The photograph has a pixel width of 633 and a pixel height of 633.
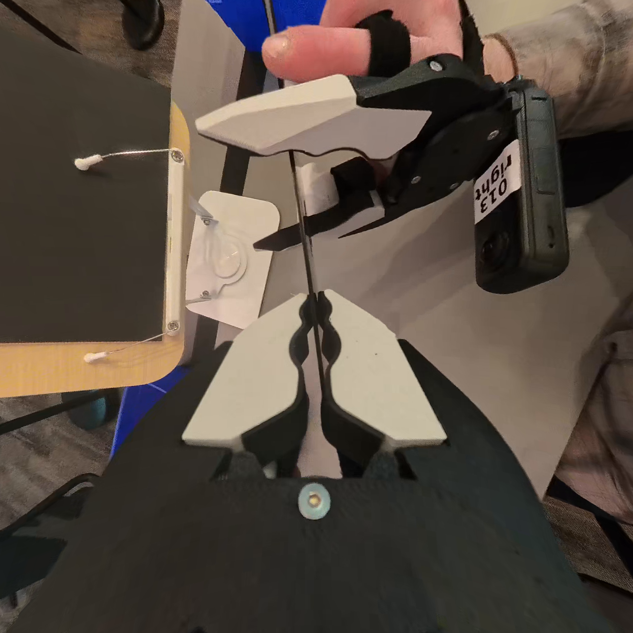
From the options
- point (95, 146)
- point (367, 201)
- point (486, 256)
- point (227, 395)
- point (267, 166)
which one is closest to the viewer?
point (227, 395)

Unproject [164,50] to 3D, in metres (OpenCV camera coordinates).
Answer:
(-0.747, -1.302, 1.301)

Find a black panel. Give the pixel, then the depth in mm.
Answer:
(82, 212), 272 mm

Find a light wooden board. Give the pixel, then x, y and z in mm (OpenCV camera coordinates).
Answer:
[92, 363], at (-250, 52, 296)

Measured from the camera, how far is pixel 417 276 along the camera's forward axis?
15.72 inches

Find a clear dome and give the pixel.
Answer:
[227,262]

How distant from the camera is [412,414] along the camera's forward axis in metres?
0.069

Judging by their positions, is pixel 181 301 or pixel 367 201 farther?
pixel 181 301

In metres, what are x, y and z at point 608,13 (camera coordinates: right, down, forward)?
(0.206, -0.214, 0.187)

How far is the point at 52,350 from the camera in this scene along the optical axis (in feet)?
0.912

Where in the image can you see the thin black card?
(306, 239)

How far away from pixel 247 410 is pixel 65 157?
1.144 feet

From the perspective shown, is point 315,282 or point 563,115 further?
point 563,115

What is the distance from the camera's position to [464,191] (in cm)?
37.2

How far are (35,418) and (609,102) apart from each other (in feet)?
6.984

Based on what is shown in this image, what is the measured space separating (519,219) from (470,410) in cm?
11.8

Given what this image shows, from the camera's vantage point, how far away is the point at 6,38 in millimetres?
233

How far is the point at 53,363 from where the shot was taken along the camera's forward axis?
0.280 meters

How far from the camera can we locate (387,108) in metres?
0.112

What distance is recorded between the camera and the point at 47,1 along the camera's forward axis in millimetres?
1476

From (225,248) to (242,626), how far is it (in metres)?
0.493

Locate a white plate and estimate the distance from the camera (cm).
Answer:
[239,294], 48.1 cm
